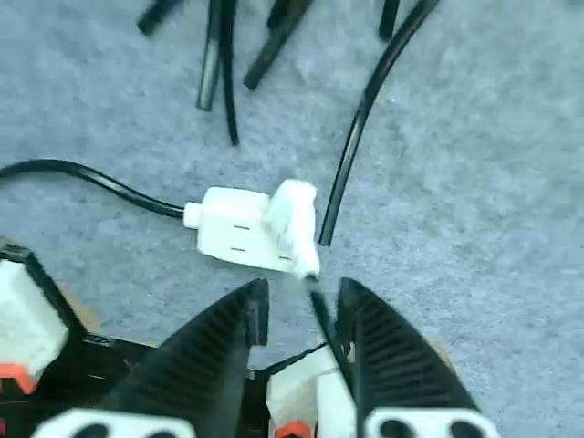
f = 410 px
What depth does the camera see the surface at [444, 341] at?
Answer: 23.9 cm
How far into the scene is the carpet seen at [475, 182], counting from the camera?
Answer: 18.4 cm
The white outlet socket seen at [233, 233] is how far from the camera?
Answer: 17.7 cm
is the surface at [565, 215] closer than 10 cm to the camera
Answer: nope
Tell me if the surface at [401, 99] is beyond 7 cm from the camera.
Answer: yep
